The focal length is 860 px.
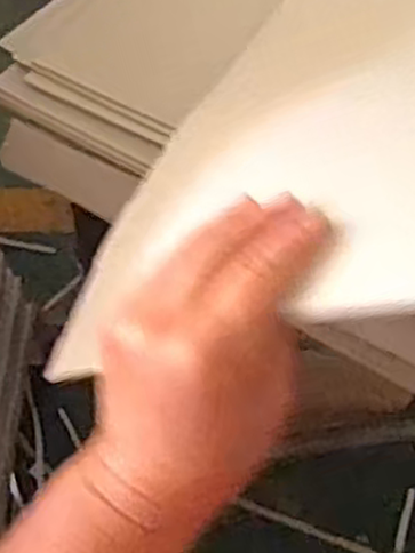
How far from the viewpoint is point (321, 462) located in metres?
1.46

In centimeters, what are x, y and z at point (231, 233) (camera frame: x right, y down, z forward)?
(0.9, -1.7, 33.2)

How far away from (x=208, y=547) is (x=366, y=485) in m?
0.28

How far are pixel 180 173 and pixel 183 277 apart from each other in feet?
0.61

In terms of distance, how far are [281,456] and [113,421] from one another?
3.798 ft

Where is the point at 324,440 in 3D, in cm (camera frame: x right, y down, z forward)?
(19.5, 27.0, 146.3)

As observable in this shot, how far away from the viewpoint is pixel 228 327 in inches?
11.97

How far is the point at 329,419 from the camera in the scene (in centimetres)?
145.9

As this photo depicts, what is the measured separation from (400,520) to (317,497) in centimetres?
13.9

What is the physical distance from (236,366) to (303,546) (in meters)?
1.17

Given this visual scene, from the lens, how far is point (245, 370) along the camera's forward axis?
31.3 cm

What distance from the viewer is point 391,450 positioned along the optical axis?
1461 millimetres

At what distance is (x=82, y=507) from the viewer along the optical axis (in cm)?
32.7

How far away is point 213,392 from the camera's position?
0.31 metres

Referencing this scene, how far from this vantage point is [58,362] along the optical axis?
40.9 cm

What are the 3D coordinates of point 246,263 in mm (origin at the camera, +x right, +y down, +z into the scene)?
(14, -5, 315)

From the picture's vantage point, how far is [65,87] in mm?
592
